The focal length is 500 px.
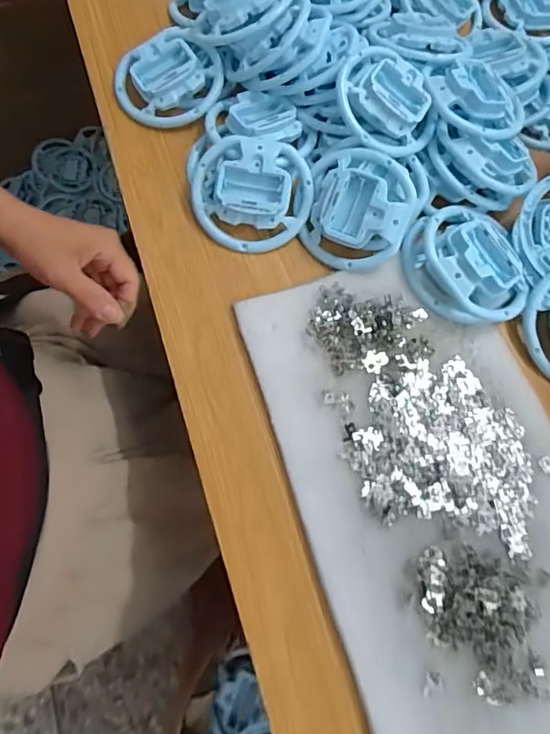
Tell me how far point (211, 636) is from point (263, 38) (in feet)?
2.228

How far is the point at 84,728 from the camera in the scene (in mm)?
1011

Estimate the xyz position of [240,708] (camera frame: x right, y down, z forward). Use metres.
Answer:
(-0.043, 0.378, 0.748)

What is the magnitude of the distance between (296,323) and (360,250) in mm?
89

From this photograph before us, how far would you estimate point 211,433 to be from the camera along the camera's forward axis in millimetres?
402

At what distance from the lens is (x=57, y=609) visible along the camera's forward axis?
1.422ft

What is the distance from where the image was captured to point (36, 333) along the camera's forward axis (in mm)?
461

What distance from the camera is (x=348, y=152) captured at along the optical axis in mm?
405

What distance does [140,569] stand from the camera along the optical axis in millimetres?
505

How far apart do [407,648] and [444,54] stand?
0.465 meters

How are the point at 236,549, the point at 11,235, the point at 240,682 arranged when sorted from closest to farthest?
the point at 11,235 < the point at 236,549 < the point at 240,682

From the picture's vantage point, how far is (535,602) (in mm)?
405

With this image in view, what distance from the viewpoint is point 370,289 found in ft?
1.387

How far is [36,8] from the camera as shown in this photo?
0.652m

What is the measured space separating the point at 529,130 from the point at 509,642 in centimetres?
42.7

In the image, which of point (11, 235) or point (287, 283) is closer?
point (11, 235)

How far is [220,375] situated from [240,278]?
0.265 feet

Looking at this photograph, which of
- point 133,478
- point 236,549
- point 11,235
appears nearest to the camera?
point 11,235

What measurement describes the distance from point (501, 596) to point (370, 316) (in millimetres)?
200

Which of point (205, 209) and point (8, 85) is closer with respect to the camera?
point (205, 209)

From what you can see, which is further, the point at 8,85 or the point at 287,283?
the point at 8,85

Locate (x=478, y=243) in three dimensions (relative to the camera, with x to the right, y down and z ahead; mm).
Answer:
(169, -107, 410)

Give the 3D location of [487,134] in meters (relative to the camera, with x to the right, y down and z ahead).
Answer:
(0.185, -0.203, 0.401)
